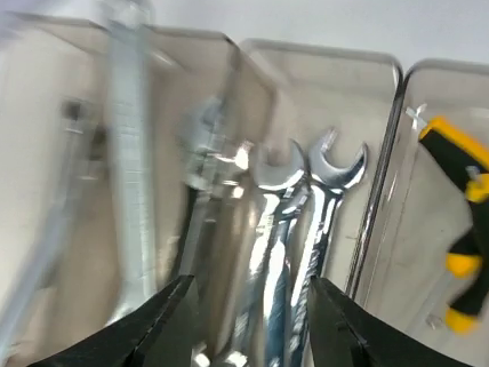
Which side of the photo, bottom or top, should a crop start from so that the long silver wrench @ [125, 5] disappears before the open-end wrench @ [278, 182]?
(1) bottom
(2) top

(2) top

Imagine wiping the image blank with a sideways stroke beginning at the right border. Does the long silver wrench @ [125, 5] vanish ahead of the centre point?
(1) no
(2) yes

(1) no

If you widened the canvas to add room next to the long silver wrench @ [125, 5] on the side away from the open-end wrench @ [278, 182], which edge would you extend, right or left?
(1) right
(2) left

(2) left

For a loop over y counting up from 0 in top-left-origin pixel coordinates, which is reached first, the open-end wrench @ [278, 182] or the long silver wrench @ [125, 5]?
(1) the long silver wrench
(2) the open-end wrench

(1) the long silver wrench

